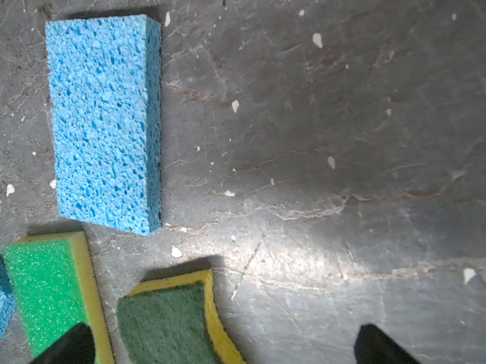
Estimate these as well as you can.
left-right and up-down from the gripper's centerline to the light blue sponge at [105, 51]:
Left by 0.07 m and up by 0.08 m.
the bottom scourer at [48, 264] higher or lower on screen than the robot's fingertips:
Higher.
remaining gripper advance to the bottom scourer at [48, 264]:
0.09 m.
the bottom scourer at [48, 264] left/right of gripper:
Left.
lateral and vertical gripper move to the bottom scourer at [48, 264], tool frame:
Left by 0.13 m and down by 0.05 m.
